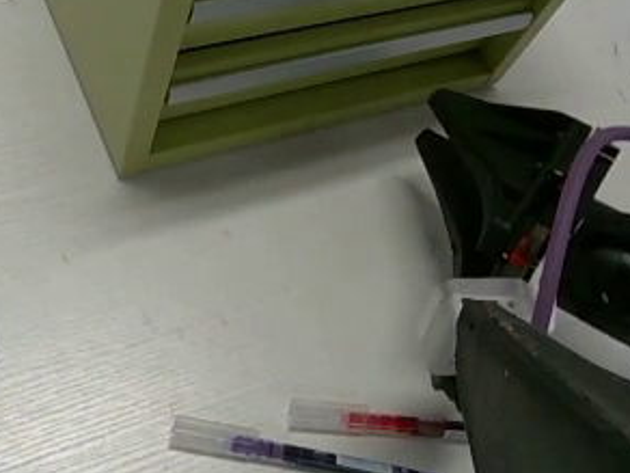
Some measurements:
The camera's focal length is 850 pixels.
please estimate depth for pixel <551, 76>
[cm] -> approximately 61.6 cm
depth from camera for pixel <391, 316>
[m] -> approximately 0.483 m
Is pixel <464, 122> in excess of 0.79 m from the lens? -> no
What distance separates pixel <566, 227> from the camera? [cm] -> approximately 38.5 cm
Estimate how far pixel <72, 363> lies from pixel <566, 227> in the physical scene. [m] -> approximately 0.242 m
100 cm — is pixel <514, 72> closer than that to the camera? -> yes
